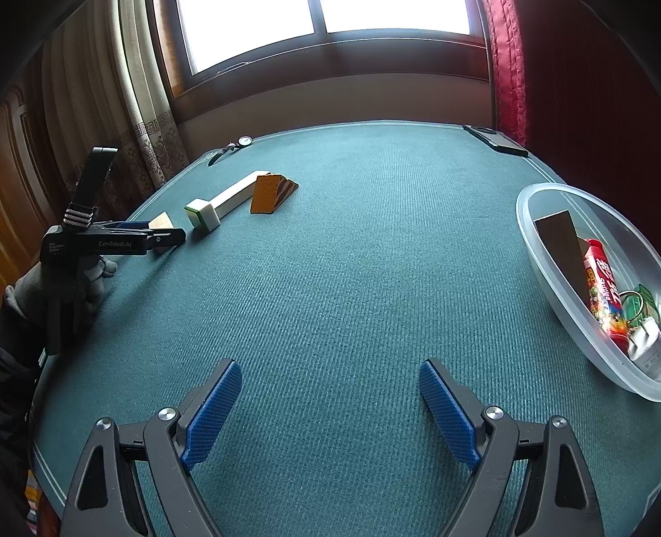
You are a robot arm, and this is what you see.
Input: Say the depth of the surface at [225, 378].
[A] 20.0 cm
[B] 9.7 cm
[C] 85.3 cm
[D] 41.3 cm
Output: [B]
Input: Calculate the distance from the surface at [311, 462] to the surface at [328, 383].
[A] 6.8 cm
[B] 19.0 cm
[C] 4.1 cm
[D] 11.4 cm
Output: [C]
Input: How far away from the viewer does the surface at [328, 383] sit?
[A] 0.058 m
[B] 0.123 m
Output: [B]
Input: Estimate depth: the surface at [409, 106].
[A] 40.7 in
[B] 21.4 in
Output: [B]
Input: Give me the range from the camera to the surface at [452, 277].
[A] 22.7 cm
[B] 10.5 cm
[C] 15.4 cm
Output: [C]
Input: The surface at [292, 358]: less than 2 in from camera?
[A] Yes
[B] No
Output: [B]
